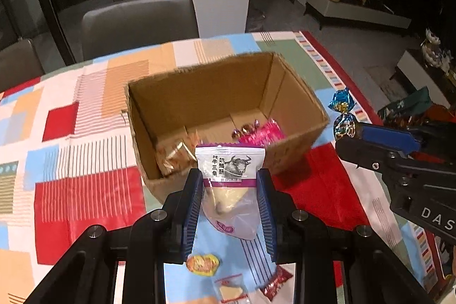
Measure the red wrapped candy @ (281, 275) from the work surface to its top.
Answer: 1.8 cm
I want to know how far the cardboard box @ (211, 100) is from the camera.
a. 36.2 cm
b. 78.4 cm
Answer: a
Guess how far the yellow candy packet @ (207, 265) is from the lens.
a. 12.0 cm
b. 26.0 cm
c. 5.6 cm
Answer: b
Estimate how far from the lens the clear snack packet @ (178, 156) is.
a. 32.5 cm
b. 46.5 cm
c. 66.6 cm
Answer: a
